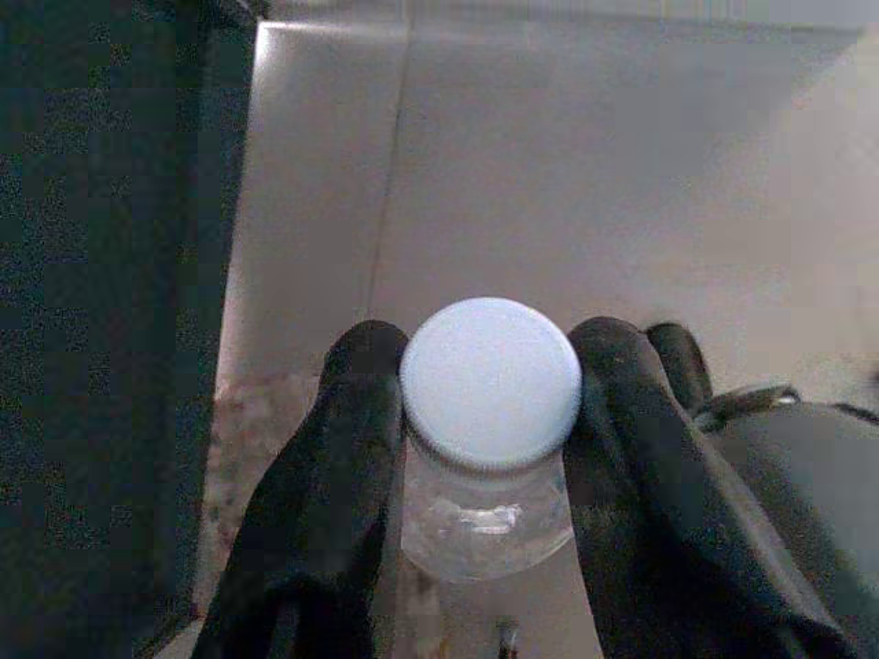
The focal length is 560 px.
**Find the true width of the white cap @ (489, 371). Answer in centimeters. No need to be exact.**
3 centimeters

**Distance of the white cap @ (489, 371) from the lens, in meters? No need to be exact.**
0.09 meters

